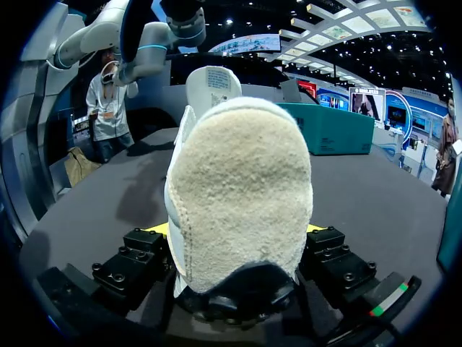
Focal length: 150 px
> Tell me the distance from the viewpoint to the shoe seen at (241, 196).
The depth is 5.0 cm.
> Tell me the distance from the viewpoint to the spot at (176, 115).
The depth is 232.8 cm.
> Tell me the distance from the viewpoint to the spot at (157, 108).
The depth is 224.1 cm.
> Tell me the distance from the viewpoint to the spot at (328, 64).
The depth is 474.9 cm.
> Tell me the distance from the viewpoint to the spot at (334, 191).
The depth is 21.5 cm.
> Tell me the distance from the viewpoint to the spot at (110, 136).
The depth is 99.7 cm.
